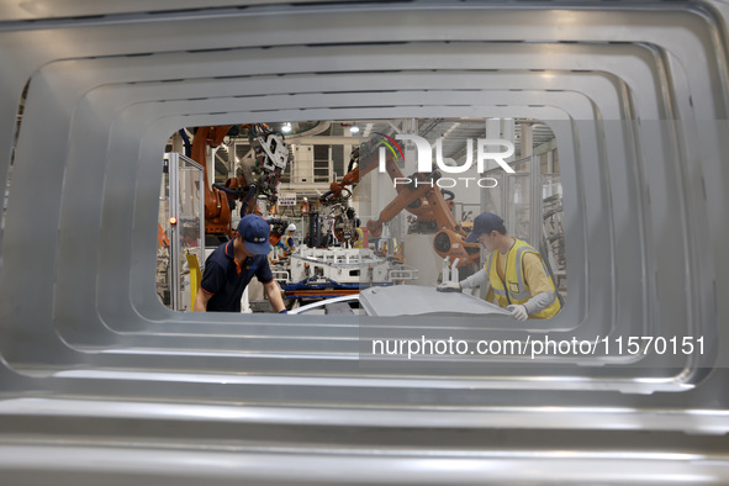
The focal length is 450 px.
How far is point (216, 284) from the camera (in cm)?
387.3
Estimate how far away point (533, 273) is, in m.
3.248
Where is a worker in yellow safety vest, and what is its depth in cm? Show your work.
Pixel: (510, 271)
Endpoints: (474, 220), (548, 316)
Apparent span = √((548 − 474)² + (316 − 220)²) = 121 px
Physical span ≈ 88.4 cm
Depth = focal length × physical span / apparent span = 450 × 88.4 / 121 = 328.8 cm
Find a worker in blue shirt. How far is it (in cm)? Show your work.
Pixel: (238, 269)
Endpoints: (212, 311), (268, 223)
Apparent span = √((268 − 212)² + (311 − 223)²) = 104 px
Physical span ≈ 91.2 cm
Depth = focal length × physical span / apparent span = 450 × 91.2 / 104 = 394.6 cm
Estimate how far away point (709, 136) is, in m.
1.675
